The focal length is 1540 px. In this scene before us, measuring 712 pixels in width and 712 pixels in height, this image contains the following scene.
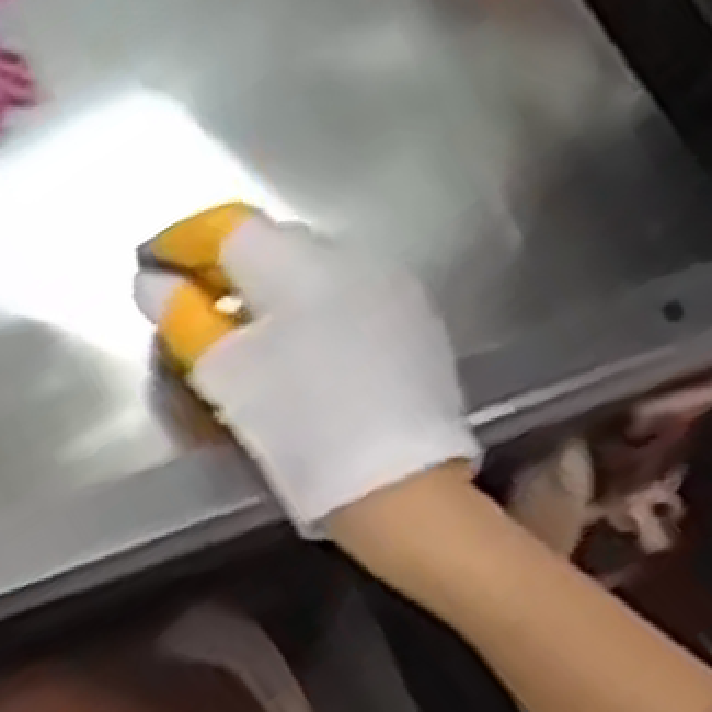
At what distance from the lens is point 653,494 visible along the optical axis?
0.63 meters

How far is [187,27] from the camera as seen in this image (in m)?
0.67

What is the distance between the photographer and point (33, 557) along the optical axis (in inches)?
19.40

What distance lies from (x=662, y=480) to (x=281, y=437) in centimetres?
22.3

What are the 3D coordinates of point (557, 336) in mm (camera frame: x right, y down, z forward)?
(68, -6, 532)

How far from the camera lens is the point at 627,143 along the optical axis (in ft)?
1.94

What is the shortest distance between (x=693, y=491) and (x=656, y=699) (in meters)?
0.22

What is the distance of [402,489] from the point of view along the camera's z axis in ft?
1.51

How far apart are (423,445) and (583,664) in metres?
0.08

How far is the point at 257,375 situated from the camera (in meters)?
0.46

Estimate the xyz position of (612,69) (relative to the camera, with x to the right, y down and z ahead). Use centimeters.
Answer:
(9.6, -10.8, 60.0)

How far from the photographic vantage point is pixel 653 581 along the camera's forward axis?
74.1cm

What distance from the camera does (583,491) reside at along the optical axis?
62.1 cm

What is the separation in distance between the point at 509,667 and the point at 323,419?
0.09 meters

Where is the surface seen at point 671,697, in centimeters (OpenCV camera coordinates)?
(9.0, 9.8, 44.8)

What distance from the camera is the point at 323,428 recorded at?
0.47 metres
